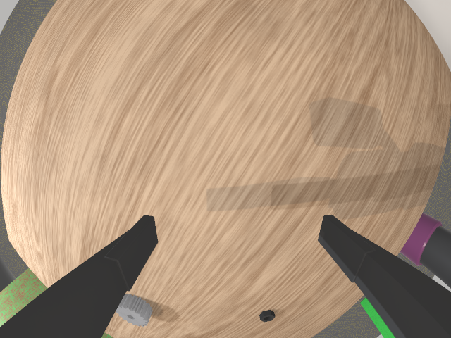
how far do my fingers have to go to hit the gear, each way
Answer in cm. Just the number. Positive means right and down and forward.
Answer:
-11.2, 13.3, 2.3
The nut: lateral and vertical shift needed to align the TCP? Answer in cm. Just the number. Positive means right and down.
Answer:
4.0, 14.4
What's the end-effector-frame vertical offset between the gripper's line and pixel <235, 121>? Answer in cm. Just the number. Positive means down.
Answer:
-6.2
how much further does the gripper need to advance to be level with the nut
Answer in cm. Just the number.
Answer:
3.7
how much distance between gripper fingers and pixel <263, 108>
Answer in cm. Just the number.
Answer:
8.7
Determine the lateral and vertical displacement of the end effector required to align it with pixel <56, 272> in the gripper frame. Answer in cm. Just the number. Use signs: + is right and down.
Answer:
-29.9, 15.4
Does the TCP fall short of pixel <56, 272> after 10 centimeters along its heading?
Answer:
No.
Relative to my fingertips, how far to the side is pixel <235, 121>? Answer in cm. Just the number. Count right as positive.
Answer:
-0.2
